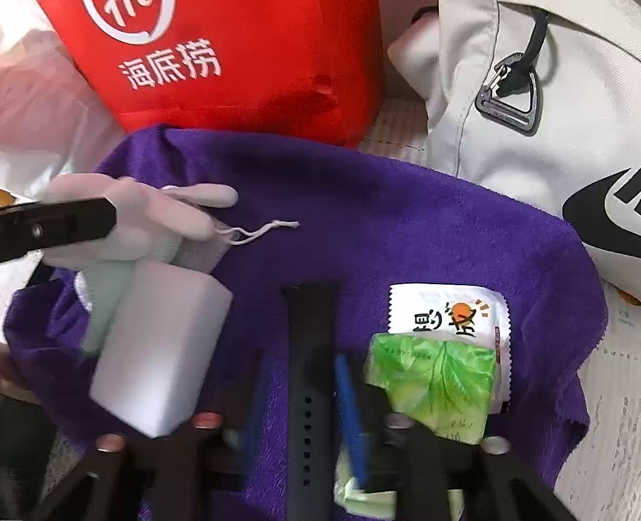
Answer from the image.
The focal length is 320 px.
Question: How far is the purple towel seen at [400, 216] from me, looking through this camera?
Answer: ~171 mm

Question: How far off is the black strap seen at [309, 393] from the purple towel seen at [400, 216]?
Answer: ~103 mm

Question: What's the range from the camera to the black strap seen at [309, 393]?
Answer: ~139 mm

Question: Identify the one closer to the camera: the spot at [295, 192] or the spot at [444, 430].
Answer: the spot at [444, 430]

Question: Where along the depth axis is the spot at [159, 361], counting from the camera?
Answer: ~123 mm

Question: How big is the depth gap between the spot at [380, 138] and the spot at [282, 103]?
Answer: ~55 mm

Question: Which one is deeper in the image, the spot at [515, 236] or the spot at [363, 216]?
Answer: the spot at [363, 216]

